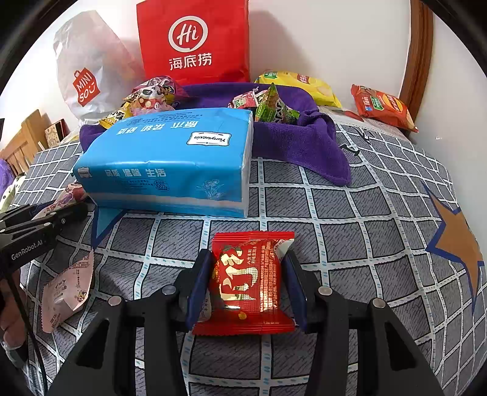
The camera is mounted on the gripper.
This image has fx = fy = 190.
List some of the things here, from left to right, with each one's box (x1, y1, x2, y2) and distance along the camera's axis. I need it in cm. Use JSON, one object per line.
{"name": "blue tissue pack", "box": [74, 108, 253, 217], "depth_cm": 10.3}
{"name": "purple towel", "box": [80, 83, 351, 186], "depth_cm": 17.1}
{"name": "yellow snack bag", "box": [99, 103, 133, 129], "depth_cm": 21.6}
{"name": "pink snack packet", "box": [228, 88, 258, 109], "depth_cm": 19.8}
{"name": "yellow snack bag", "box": [255, 71, 342, 108], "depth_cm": 31.0}
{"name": "green snack packet", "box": [255, 83, 299, 124], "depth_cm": 18.6}

